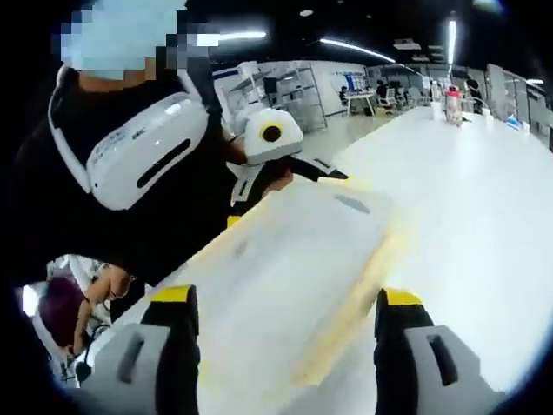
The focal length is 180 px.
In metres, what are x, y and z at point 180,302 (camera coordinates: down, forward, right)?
(0.049, 0.077, -0.051)

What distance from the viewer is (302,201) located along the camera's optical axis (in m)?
0.174

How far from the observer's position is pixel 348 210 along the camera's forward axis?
14.8 cm

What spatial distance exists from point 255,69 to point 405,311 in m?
4.251

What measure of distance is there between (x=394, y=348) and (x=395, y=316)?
0.067ft

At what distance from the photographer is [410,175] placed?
28.8 centimetres

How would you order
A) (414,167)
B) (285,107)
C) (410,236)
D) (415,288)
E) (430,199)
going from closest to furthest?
(415,288) → (410,236) → (430,199) → (414,167) → (285,107)

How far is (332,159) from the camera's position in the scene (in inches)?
18.11

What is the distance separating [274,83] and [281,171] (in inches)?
148.24

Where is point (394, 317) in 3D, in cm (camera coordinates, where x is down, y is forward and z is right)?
(5.4, 6.3, 5.6)

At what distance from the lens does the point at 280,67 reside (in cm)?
343.5

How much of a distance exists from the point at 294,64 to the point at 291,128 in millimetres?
4726

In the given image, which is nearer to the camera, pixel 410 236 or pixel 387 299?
pixel 387 299

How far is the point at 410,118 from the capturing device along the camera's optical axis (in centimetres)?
67.8

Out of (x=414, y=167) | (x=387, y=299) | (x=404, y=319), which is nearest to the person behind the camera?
(x=404, y=319)

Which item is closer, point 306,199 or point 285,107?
point 306,199

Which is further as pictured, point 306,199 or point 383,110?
point 383,110

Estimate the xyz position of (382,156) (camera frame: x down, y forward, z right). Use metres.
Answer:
(-0.131, 0.395, 0.265)

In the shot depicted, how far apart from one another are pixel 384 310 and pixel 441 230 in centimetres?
18.5

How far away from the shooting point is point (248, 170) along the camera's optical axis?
9.82 inches

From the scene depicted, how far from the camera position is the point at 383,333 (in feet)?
0.197

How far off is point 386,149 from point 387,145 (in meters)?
0.032

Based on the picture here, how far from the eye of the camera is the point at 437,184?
9.32 inches
